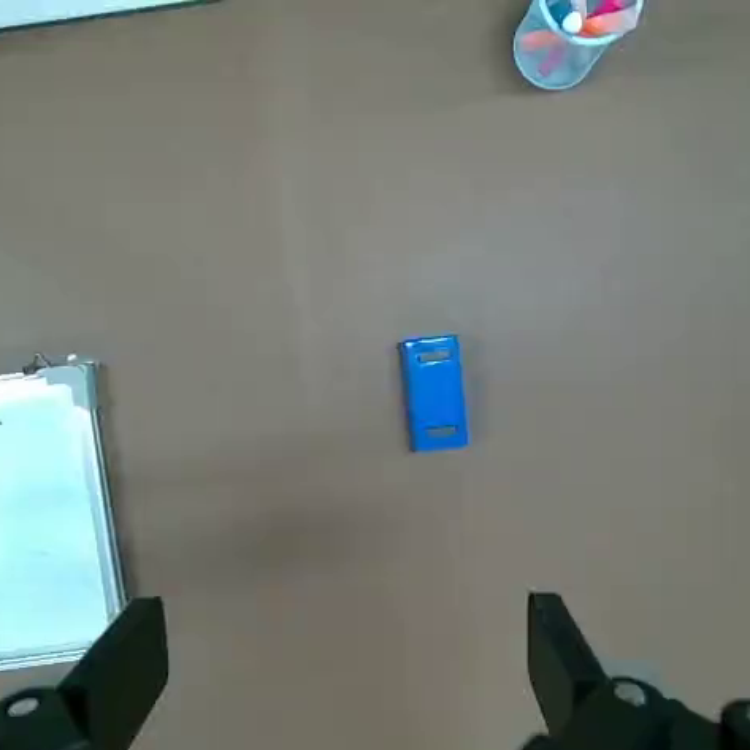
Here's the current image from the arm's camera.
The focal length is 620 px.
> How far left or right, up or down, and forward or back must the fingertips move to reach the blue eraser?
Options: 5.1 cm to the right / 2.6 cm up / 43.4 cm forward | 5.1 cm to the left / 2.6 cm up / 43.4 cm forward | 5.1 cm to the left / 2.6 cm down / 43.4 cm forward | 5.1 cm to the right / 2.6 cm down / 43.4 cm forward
5.1 cm to the right / 2.6 cm up / 43.4 cm forward
